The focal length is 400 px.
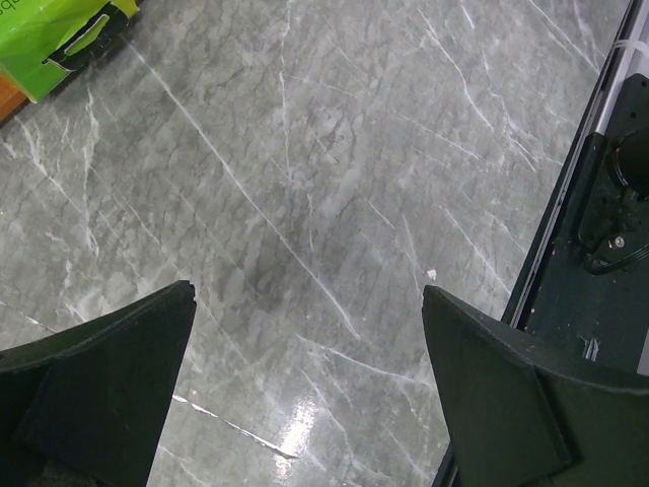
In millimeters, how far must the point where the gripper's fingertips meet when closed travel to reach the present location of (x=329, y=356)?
166

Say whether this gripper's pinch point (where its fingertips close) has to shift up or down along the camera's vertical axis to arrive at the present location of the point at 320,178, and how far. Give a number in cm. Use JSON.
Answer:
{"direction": "up", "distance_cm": 7.3}

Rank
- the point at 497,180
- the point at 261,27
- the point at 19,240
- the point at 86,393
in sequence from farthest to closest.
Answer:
the point at 497,180 → the point at 261,27 → the point at 19,240 → the point at 86,393

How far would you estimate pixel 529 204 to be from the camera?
359 mm

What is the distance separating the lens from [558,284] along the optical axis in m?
0.349

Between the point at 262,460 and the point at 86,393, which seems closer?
the point at 86,393

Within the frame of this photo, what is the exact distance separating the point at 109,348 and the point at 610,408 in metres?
0.096

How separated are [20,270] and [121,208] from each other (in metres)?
0.076

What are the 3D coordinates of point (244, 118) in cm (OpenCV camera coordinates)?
(-6.2, -10.2, 31.6)

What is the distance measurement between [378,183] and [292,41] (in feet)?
0.464

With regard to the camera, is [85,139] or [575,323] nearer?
[85,139]

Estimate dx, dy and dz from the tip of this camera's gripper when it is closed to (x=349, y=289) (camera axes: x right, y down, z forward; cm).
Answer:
(2.6, 1.6, 16.3)

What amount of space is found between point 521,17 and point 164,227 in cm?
39.4

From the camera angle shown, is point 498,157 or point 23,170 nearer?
point 23,170

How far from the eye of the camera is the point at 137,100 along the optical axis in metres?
0.300

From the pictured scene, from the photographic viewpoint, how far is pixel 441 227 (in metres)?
0.337

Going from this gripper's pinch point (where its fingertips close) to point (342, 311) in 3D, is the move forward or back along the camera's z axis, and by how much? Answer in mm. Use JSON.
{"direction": "forward", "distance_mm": 159}

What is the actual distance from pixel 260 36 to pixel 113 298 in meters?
0.238

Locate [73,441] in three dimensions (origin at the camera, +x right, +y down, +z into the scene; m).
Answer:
(-0.050, 0.039, 0.079)

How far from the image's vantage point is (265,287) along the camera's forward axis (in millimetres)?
299

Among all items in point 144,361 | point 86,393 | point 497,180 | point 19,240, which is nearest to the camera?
point 86,393

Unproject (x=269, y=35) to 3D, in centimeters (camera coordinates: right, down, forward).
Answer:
(-4.5, -17.7, 33.1)

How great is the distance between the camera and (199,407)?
0.909ft

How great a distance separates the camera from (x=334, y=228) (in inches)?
12.48

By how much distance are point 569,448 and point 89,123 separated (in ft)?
1.098

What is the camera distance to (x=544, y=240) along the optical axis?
1.170ft

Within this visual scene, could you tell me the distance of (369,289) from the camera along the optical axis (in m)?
0.316
